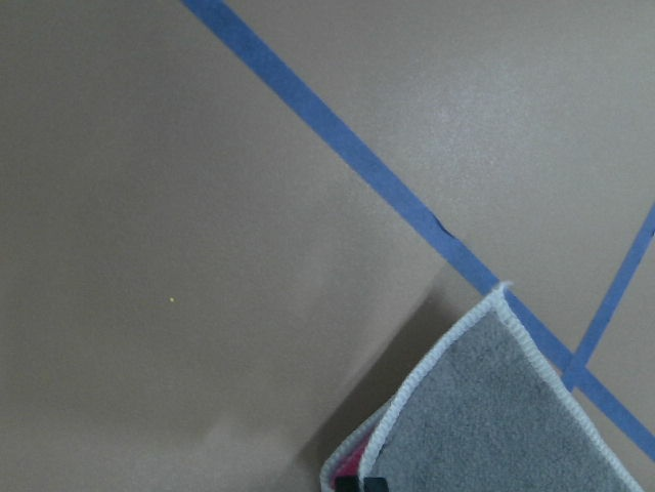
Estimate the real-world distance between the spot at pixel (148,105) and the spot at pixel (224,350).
The distance is about 8.2 centimeters.

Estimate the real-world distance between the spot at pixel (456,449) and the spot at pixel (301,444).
The distance is about 6.0 centimeters.

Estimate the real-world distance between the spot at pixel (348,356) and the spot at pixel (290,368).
The distance is about 2.2 centimeters.

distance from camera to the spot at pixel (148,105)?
Roughly 14.7 centimeters from the viewpoint.

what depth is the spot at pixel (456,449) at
18.1 centimeters.

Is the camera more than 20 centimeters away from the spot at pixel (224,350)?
no

